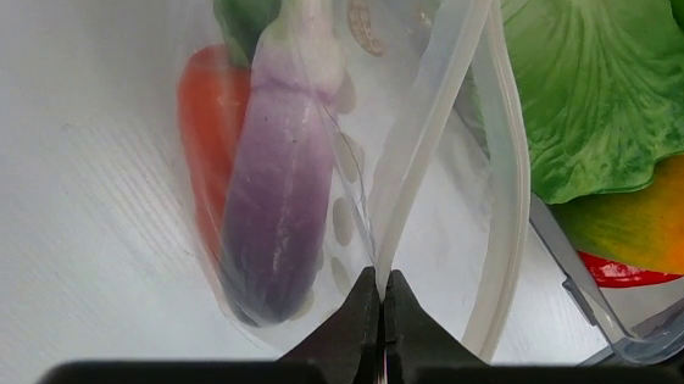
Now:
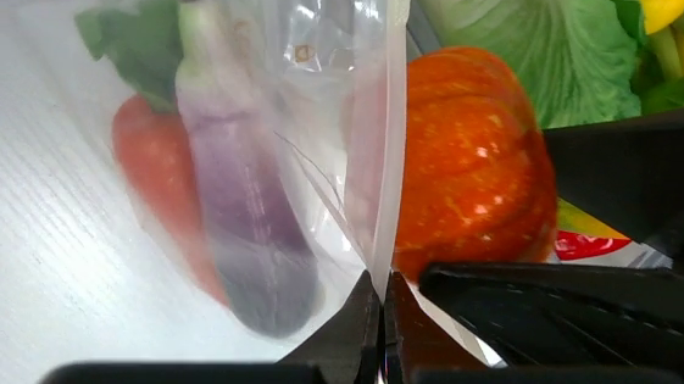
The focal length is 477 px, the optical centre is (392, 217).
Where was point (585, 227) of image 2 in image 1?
[631, 259]
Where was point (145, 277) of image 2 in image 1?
[161, 295]
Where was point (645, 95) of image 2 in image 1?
out of view
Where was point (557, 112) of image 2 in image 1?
[593, 132]
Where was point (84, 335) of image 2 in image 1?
[103, 351]
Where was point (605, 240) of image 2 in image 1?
[660, 270]
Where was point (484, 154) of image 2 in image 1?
moved
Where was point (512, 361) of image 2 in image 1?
moved
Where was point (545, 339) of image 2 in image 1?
moved
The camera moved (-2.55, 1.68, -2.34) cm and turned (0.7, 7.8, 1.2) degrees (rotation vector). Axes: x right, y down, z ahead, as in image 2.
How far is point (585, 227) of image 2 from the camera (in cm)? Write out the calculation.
In image 1: (631, 259)
Lens distortion: small
Without the rotation = (631, 259) rotated by (-0.7, -7.8, -1.2) degrees = (556, 258)
Shift in y = 258 − 227 = 31 px
Pixels from centre = 258 − 217 = 41 px
Depth = (focal length × move down − pixels from centre × move ahead) ÷ shift = (477 × 1.68 − 41 × (-2.34)) ÷ 31 = (801.36 − (-95.94)) ÷ 31 = 897.3 ÷ 31 = 28.9 cm
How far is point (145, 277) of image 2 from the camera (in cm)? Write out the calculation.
In image 1: (161, 295)
Lens distortion: small
Without the rotation = (161, 295) rotated by (-0.7, -7.8, -1.2) degrees = (76, 314)
Shift in x = 76 − 145 = -69 px
Pixels from centre = 76 − 392 = -316 px
Depth = (focal length × move right − pixels from centre × move ahead) ÷ shift = (477 × (-2.55) − (-316) × (-2.34)) ÷ (-69) = (-1216.35 − 739.44) ÷ (-69) = -1955.79 ÷ (-69) = 28.3 cm
